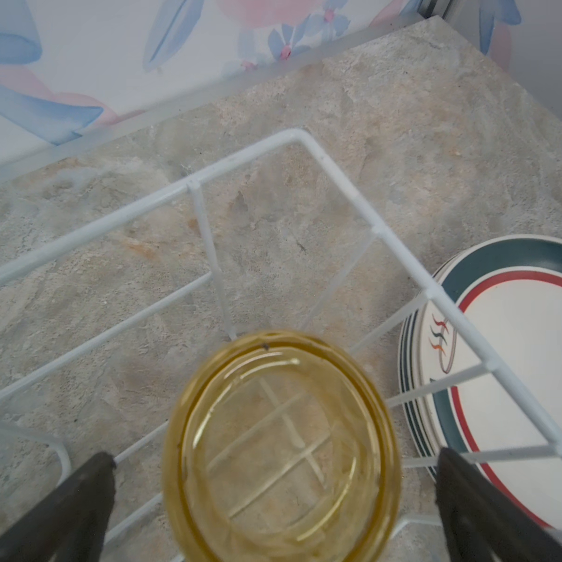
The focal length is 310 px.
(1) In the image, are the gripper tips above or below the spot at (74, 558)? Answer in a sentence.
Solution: The gripper tips appear above the spot at (74, 558) in the image.
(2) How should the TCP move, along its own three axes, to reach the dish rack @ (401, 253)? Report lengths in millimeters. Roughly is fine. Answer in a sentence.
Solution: The move is 45 millimetres to the right, 51 millimetres up and 36 millimetres forward.
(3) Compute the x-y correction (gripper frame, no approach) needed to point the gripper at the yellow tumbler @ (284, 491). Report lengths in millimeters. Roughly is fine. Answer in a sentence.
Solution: The alignment correction needed for the yellow tumbler @ (284, 491) in gripper coordinates is 10 millimetres to the right and 87 millimetres down.
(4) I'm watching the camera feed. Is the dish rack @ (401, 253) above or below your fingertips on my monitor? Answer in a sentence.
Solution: The dish rack @ (401, 253) appears above the fingertips in the shot.
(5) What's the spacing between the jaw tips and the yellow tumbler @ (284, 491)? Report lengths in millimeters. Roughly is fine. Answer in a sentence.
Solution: Distance is 100 millimetres.
